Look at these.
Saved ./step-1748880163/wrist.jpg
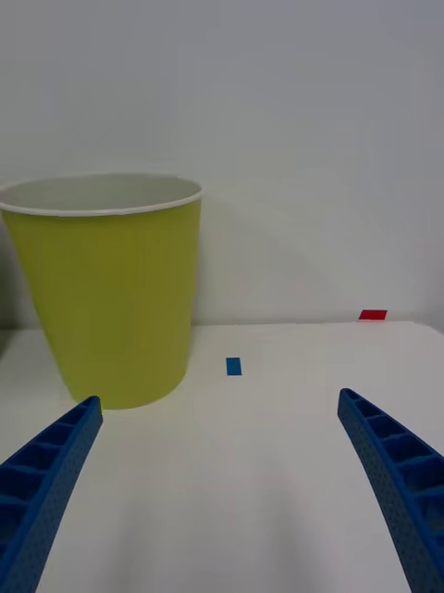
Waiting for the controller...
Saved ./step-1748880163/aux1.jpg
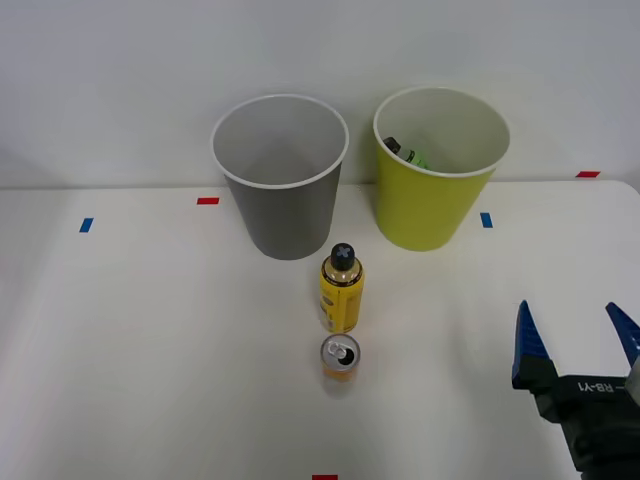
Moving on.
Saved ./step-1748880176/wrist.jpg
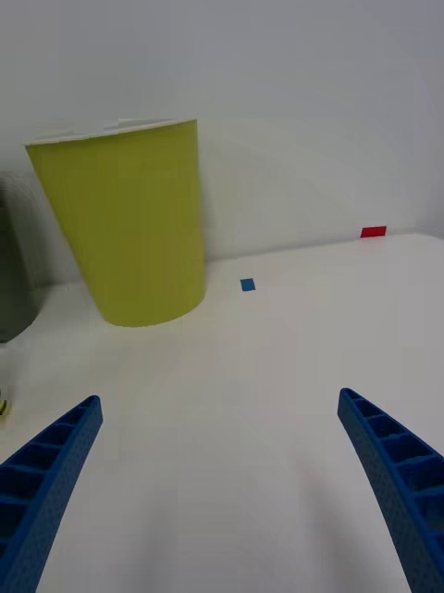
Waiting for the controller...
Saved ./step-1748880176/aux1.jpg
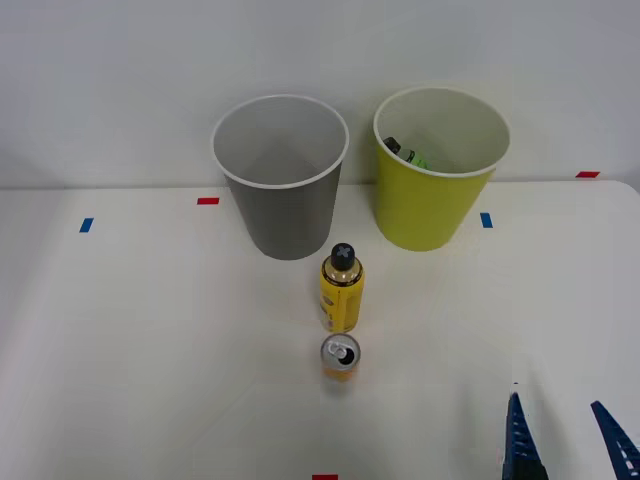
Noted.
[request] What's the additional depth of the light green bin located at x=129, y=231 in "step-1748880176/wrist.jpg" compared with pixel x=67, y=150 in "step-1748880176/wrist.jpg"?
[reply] Relative to the camera, the light green bin located at x=129, y=231 in "step-1748880176/wrist.jpg" is deeper than pixel x=67, y=150 in "step-1748880176/wrist.jpg" by 5.2 cm.
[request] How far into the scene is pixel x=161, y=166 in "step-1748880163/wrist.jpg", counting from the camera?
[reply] By my estimate, pixel x=161, y=166 in "step-1748880163/wrist.jpg" is 45.9 cm from the camera.
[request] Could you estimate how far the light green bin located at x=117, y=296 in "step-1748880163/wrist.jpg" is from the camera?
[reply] Measured from the camera, the light green bin located at x=117, y=296 in "step-1748880163/wrist.jpg" is 33.7 cm away.
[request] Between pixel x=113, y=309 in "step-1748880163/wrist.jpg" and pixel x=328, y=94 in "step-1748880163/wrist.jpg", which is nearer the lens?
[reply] Of pixel x=328, y=94 in "step-1748880163/wrist.jpg" and pixel x=113, y=309 in "step-1748880163/wrist.jpg", the camera is closer to pixel x=113, y=309 in "step-1748880163/wrist.jpg".
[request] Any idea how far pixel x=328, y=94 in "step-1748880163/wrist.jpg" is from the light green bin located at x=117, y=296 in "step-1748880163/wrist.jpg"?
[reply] Pixel x=328, y=94 in "step-1748880163/wrist.jpg" and the light green bin located at x=117, y=296 in "step-1748880163/wrist.jpg" are 34.5 cm apart.
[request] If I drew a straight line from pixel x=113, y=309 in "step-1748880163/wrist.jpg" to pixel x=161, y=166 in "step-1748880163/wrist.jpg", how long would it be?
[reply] As the crow flies, pixel x=113, y=309 in "step-1748880163/wrist.jpg" to pixel x=161, y=166 in "step-1748880163/wrist.jpg" is 21.3 cm.
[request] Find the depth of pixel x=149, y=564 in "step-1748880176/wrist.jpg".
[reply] Relative to the camera, pixel x=149, y=564 in "step-1748880176/wrist.jpg" sits at a depth of 22.5 cm.
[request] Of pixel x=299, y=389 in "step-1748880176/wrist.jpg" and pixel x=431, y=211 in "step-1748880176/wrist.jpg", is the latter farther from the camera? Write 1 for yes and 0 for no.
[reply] 1
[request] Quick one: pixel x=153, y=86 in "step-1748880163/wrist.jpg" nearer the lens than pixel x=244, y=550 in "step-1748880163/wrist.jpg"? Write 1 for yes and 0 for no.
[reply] 0
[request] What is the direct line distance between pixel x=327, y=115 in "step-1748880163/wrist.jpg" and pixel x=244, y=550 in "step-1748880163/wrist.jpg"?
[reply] Between pixel x=327, y=115 in "step-1748880163/wrist.jpg" and pixel x=244, y=550 in "step-1748880163/wrist.jpg", the distance is 46.6 cm.
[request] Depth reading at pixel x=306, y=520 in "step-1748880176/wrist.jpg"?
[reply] The distance from the camera to pixel x=306, y=520 in "step-1748880176/wrist.jpg" is 23.7 cm.
